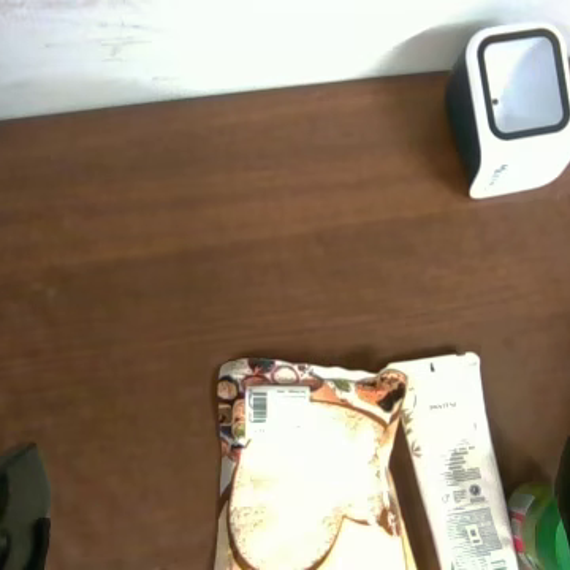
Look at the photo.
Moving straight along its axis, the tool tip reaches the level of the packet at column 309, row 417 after 0.239 m.
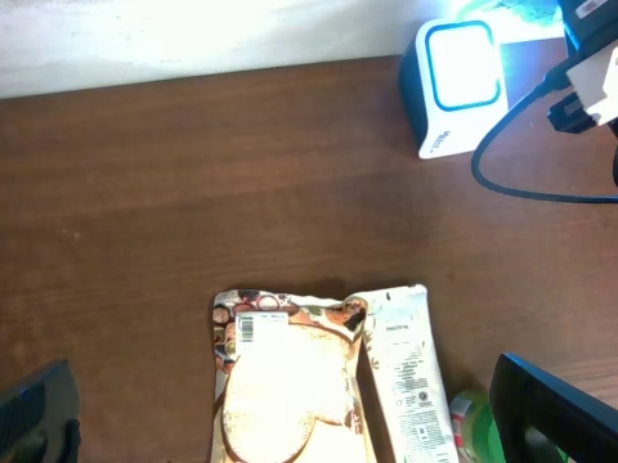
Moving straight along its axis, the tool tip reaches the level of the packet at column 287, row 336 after 0.239 m.
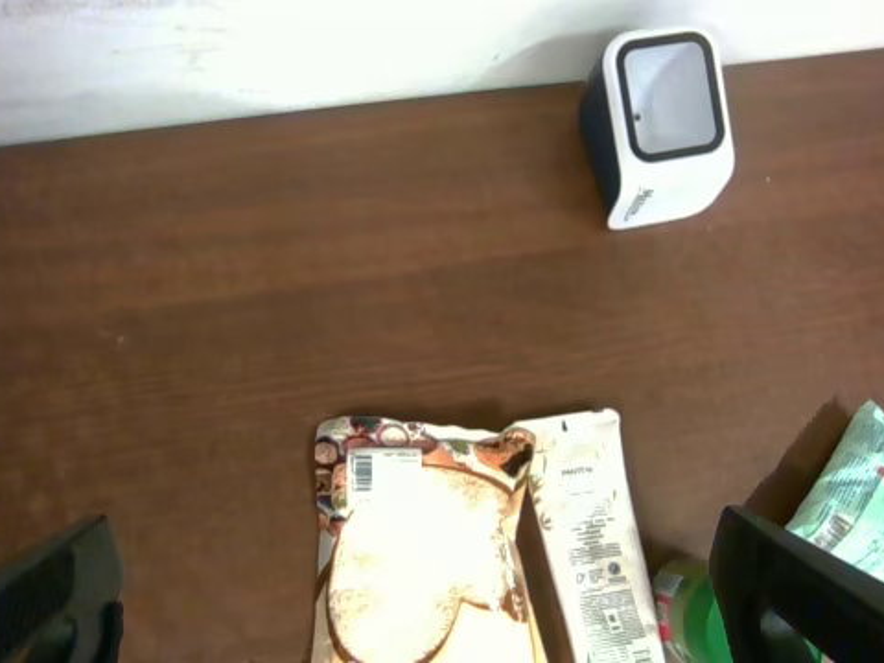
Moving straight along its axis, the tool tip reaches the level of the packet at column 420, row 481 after 0.240 m.
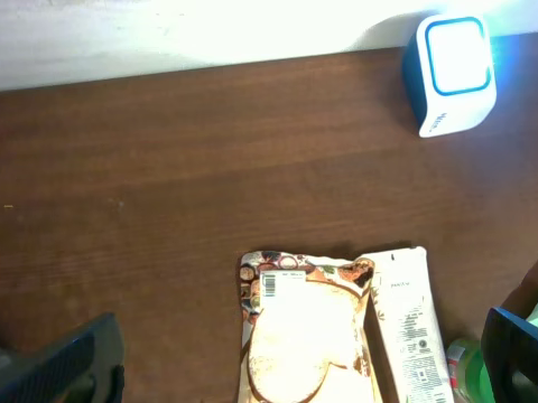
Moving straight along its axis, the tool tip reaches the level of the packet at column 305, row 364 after 0.194 m.
